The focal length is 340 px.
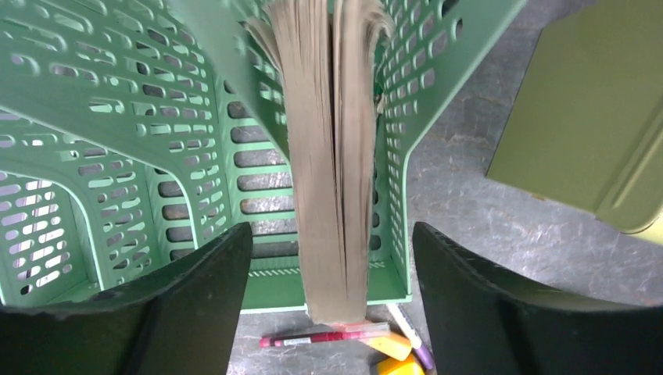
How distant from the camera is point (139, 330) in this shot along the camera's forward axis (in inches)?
2.51

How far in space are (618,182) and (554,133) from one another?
7.8 centimetres

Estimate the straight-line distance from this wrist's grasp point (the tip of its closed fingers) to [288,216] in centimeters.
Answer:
19.6

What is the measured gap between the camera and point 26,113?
12.3 centimetres

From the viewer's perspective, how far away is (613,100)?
20.4 centimetres

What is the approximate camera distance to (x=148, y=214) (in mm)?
331

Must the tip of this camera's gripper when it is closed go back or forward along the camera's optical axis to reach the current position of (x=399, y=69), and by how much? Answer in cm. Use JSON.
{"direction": "forward", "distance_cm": 7.8}

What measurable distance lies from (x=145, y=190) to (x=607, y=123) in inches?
14.83

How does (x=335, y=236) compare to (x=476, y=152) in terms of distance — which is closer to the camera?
(x=335, y=236)

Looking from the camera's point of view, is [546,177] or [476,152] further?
[476,152]

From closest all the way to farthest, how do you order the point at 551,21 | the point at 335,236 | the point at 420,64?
the point at 335,236 → the point at 420,64 → the point at 551,21

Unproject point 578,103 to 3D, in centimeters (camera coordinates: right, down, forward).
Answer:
(17.0, -6.0, 23.5)

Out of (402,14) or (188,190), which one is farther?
(188,190)

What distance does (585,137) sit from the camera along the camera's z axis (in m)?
0.22

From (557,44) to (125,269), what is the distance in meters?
0.42

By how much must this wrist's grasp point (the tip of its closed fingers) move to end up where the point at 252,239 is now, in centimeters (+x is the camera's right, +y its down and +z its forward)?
(-3.6, 0.4, 0.2)

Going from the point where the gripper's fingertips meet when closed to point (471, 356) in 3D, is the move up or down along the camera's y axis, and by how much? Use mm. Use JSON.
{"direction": "down", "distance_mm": 25}

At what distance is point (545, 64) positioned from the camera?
292mm

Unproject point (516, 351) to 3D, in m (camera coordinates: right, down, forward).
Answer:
(0.035, 0.032, 0.066)

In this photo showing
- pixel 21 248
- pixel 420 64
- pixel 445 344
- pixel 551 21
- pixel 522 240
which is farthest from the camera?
pixel 522 240

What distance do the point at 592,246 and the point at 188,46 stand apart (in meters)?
0.43

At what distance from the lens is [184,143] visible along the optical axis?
0.816ft

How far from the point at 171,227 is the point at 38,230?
0.11 m

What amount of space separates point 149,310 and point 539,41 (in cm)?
36.9

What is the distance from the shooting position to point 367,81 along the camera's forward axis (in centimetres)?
12.9

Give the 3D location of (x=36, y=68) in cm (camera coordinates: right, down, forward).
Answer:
(-11.7, -4.7, 13.0)

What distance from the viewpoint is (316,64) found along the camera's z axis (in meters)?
0.12
